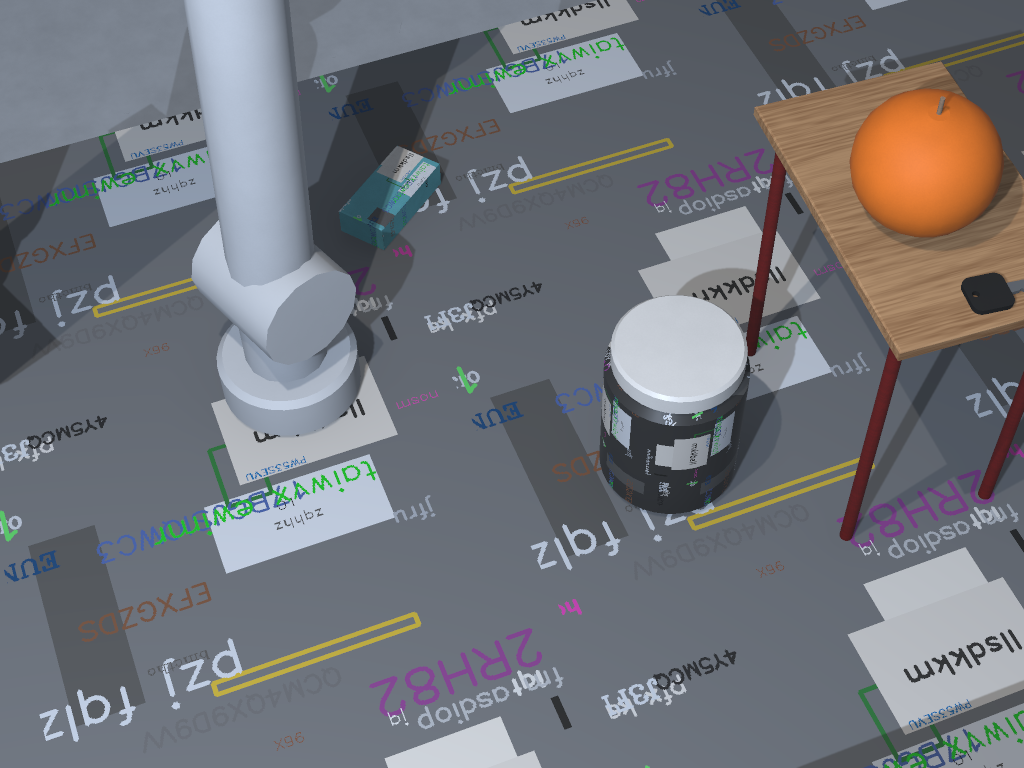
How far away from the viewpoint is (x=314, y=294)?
0.993 meters

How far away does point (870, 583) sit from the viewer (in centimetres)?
100.7

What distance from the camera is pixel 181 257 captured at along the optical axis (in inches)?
45.92

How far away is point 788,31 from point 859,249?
0.451 metres

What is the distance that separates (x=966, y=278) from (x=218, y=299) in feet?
1.405

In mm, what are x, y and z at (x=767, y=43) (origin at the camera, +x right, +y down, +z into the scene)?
(193, -257, 1288)

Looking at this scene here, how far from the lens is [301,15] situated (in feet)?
8.522

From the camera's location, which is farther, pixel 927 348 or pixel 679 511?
pixel 679 511

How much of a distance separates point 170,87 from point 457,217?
1.436 meters

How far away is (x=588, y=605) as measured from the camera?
1001 mm

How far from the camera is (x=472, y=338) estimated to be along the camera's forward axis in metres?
1.121

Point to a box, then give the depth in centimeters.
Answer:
(390,197), 116.8 centimeters

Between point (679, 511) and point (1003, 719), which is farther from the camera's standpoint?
point (679, 511)

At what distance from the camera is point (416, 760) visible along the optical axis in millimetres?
943

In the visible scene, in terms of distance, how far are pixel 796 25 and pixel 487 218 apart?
0.304 metres

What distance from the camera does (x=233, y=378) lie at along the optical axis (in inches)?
41.72

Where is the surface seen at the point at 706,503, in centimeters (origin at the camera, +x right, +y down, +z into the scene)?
(11.8, 7.2, 103.3)

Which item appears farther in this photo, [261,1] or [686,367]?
[686,367]
